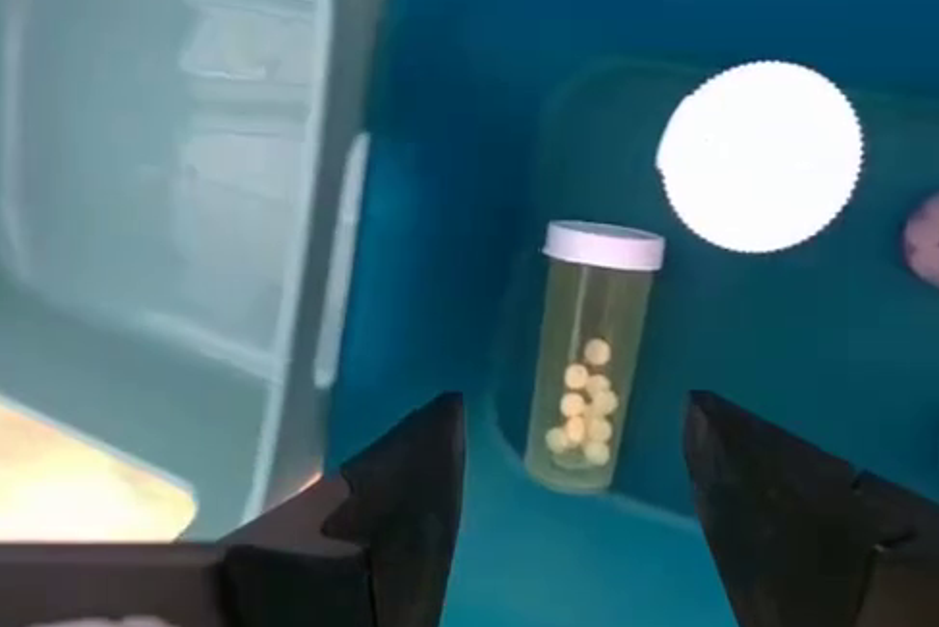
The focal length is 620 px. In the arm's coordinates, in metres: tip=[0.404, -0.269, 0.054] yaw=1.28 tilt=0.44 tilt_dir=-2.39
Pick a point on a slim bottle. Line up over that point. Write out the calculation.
Slim bottle: at (587, 352)
Where the gripper would land: (621, 365)
Gap right in the image ≈ -0.007 m
Gap up in the image ≈ 0.003 m
Image right, in the arm's axes = (cos(yaw), sin(yaw)) = (cos(1.28), sin(1.28)) = (0.287, 0.958)
Image up, in the arm's axes = (-sin(yaw), cos(yaw)) = (-0.958, 0.287)
Move = gap right × image right + gap up × image up = -0.007 × (0.287, 0.958) + 0.003 × (-0.958, 0.287) = (-0.005, -0.006) m
New position = tip + move = (0.404, -0.269) + (-0.005, -0.006) = (0.399, -0.275) m
Distance to move = √((-0.005)² + (-0.006)²) = 0.008 m
Lined up already (within 0.02 m)? 0.008 < 0.02, so yes
